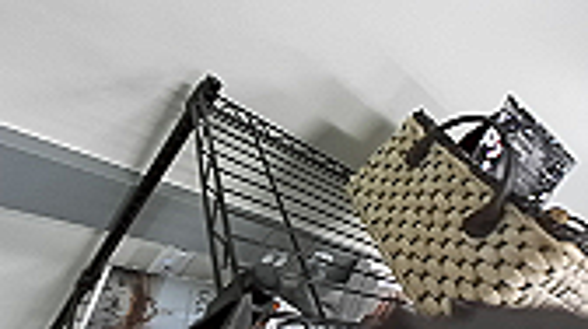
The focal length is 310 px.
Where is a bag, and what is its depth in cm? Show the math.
Position in the image: (467, 250)
Edge pixels: (400, 280), (514, 204)
Apparent size = sqrt((514 - 400)**2 + (280 - 204)**2) = 137 px
Real size ~ 15.0 cm
Depth = focal length * real size / apparent size = 310 * 15.0 / 137 = 33.9 cm
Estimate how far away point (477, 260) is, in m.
0.330
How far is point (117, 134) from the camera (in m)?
0.520
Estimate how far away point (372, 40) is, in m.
0.551
